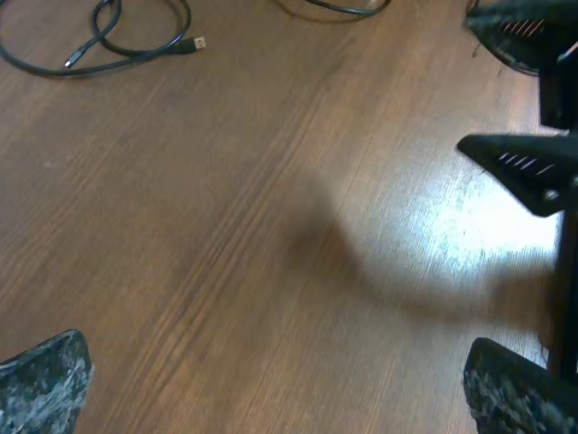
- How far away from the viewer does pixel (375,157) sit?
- 44.9 centimeters
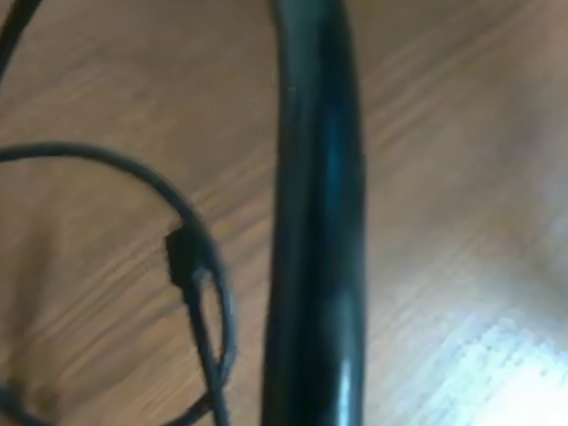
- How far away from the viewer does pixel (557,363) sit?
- 34.6 centimeters
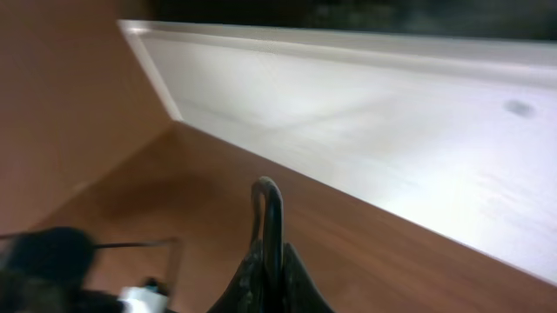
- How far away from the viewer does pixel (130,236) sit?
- 77.2 centimeters
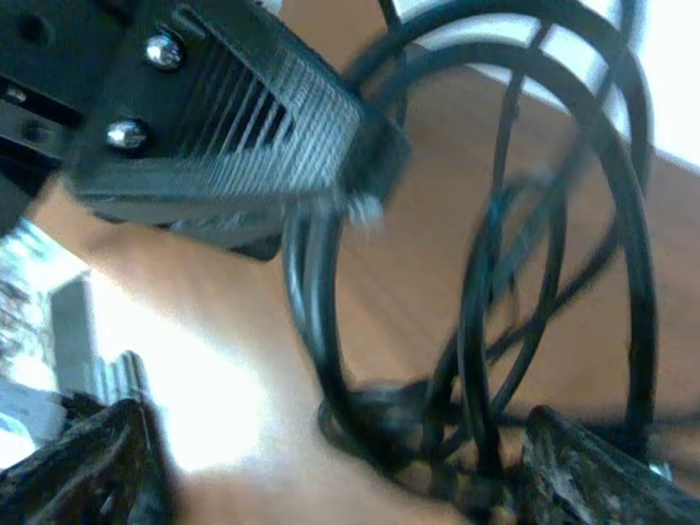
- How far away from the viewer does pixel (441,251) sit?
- 63.7 centimeters
